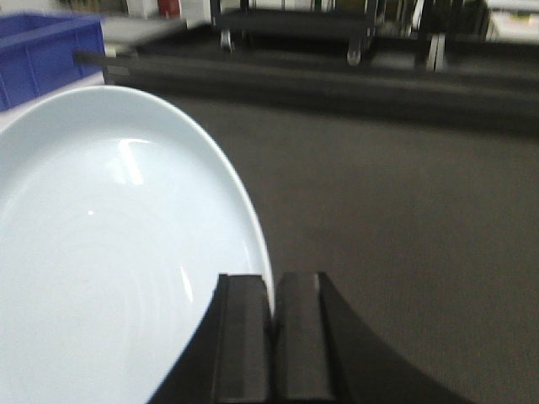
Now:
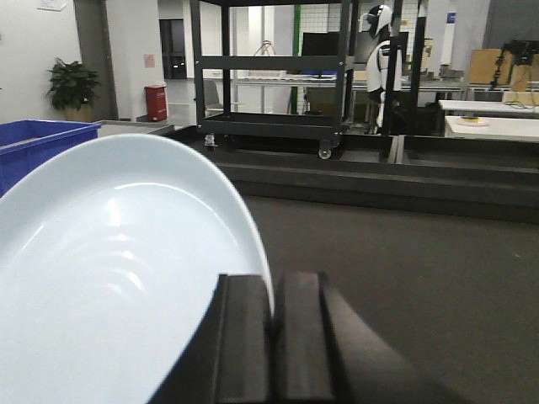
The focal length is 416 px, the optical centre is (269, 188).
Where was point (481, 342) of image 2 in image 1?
[538, 285]
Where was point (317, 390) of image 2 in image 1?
on the gripper
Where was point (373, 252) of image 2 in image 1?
[411, 176]
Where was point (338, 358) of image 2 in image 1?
on the gripper
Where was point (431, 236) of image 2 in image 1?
[478, 157]
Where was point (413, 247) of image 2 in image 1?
[457, 171]
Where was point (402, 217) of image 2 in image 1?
[444, 134]
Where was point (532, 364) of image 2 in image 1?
out of view
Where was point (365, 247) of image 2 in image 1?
[402, 169]
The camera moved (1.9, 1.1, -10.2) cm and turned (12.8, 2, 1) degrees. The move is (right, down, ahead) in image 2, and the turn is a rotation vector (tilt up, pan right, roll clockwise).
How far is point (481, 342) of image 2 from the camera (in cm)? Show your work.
Match in image 1: (538, 285)
Lens distortion: small
Without the rotation = (538, 285) rotated by (-12.8, -2, -1) degrees = (541, 382)
Disparity in x = 541 − 481 = 60 px
Pixels from centre = 541 − 269 = 272 px
Depth = (focal length × move right − pixels from centre × move ahead) / disparity = (416 × 1.9 − 272 × (-10.2)) / 60 = (790.4 − (-2774.4)) / 60 = 3564.8 / 60 = 59.4 cm
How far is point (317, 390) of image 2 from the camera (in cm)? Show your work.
Match in image 1: it moves with the camera, so can't triangulate
Depth by eye ≈ 7.5 cm
